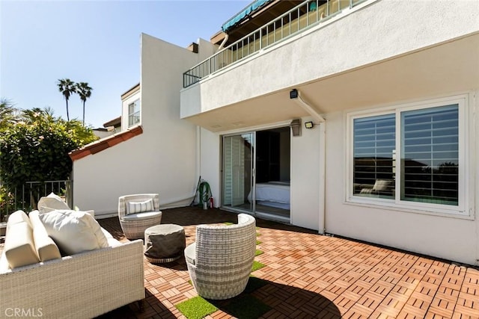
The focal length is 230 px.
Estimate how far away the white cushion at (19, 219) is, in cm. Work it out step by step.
Edges: (6, 229), (31, 224)
Actual size ≈ 33.8 cm
Size in the image = √((31 − 6)² + (229 − 224)²) = 25 px
Depth = focal length × actual size / size in the image = 230 × 33.8 / 25 = 311.0 cm
